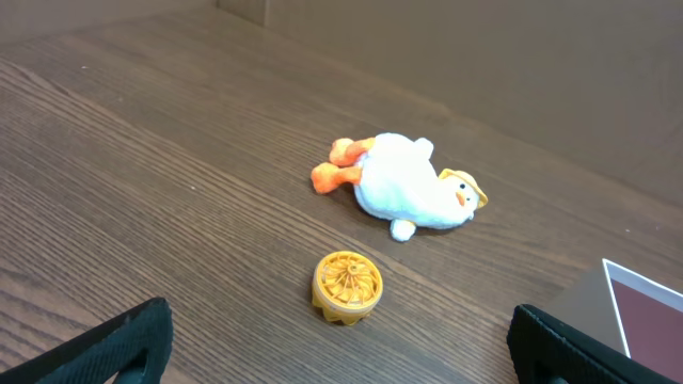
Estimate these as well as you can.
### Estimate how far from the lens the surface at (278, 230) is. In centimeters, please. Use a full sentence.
In camera coordinates, the surface at (278, 230) has a depth of 30.1 cm.

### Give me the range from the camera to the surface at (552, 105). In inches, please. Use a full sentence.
In camera coordinates, the surface at (552, 105) has a depth of 20.6 in.

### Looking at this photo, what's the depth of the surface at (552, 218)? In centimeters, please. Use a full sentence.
The camera sees the surface at (552, 218) at a depth of 42.1 cm.

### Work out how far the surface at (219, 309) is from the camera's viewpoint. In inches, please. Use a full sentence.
The estimated depth of the surface at (219, 309) from the camera is 9.3 in.

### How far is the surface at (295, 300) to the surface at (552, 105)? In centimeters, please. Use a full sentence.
Between the surface at (295, 300) and the surface at (552, 105), the distance is 49.3 cm.

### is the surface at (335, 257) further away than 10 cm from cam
yes

